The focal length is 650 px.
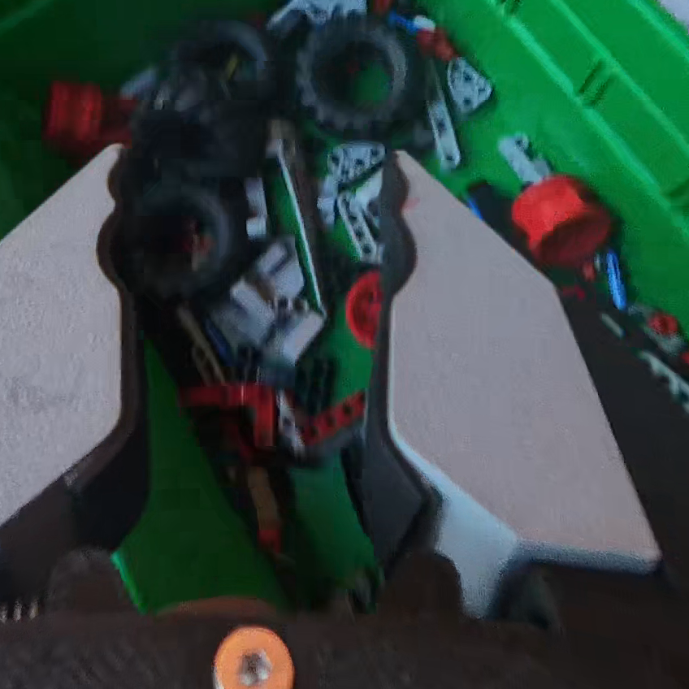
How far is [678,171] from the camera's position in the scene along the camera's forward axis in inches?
8.67

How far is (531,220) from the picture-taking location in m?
0.260

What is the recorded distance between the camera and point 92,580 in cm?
6.2

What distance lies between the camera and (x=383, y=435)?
0.077 meters

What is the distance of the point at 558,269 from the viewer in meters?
0.278

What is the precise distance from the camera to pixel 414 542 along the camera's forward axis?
8.0 cm
